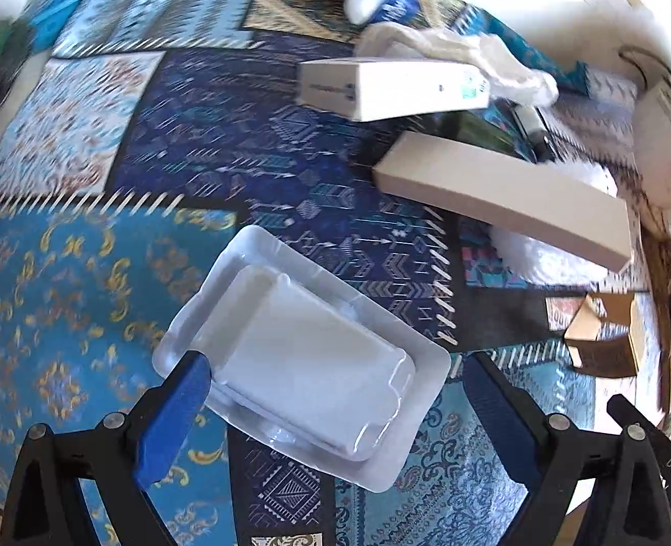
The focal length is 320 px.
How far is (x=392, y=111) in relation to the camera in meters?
0.16

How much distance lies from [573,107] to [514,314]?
414mm

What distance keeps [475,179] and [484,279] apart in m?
0.08

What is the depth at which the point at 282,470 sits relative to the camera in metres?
0.14

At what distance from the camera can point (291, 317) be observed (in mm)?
122

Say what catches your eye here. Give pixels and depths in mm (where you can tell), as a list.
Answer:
- crumpled white tissue (458, 49): 179 mm
- patterned cloth (78, 295): 132 mm
- clear plastic blister tray (302, 362)
- white printed carton (391, 85): 151 mm
- long beige box (499, 198): 159 mm

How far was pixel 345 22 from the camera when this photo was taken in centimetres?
26.2

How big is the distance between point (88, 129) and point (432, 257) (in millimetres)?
259

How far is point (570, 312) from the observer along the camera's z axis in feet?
0.77

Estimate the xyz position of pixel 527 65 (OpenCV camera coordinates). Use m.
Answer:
(0.286, -0.308, 0.331)

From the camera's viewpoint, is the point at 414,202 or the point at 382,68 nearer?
the point at 382,68

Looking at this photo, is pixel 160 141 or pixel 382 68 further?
pixel 160 141

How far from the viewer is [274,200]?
181 mm

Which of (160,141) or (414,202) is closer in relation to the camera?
(160,141)

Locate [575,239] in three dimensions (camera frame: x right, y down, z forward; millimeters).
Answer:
(132, -18, 137)

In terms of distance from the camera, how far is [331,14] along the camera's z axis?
26.1 cm

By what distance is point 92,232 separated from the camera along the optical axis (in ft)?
0.47

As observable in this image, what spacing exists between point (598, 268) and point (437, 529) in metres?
0.21
